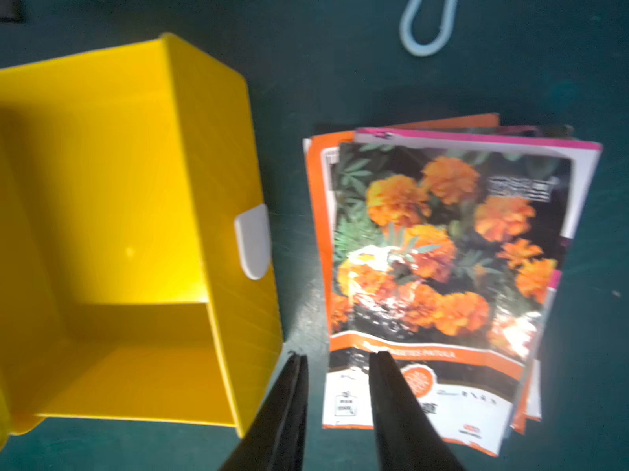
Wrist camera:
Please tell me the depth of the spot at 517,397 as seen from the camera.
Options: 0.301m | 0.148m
0.148m

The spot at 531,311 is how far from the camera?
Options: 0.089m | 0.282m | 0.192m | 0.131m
0.131m

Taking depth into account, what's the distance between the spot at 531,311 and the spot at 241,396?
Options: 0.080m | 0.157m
0.157m

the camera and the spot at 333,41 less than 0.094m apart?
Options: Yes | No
No

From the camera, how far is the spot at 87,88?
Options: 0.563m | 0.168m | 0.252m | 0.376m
0.168m

